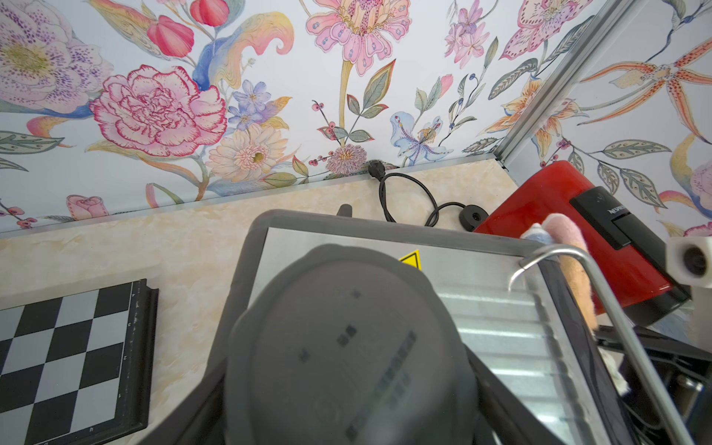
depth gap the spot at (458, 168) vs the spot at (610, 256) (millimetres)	324
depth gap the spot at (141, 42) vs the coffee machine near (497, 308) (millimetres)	142
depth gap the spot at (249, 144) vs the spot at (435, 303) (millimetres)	343
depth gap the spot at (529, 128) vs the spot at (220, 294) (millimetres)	258
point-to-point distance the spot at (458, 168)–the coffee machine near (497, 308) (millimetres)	543
